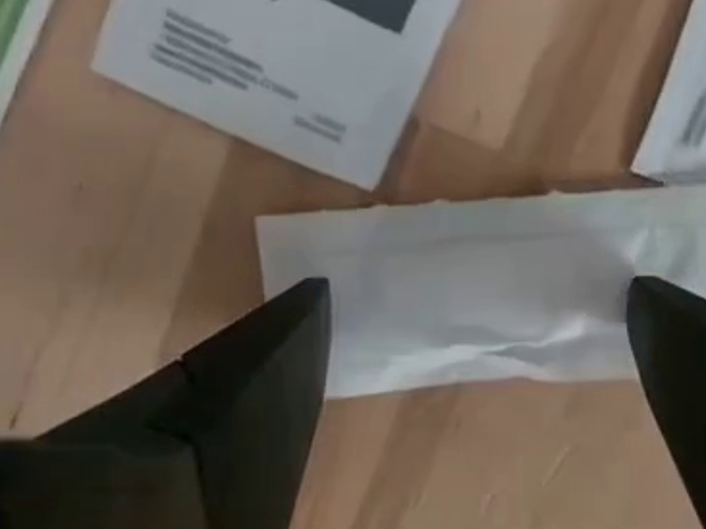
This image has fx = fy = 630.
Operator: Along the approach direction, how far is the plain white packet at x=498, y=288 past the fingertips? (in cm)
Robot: 0.5 cm
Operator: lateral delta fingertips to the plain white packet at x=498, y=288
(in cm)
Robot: right by 0.2 cm
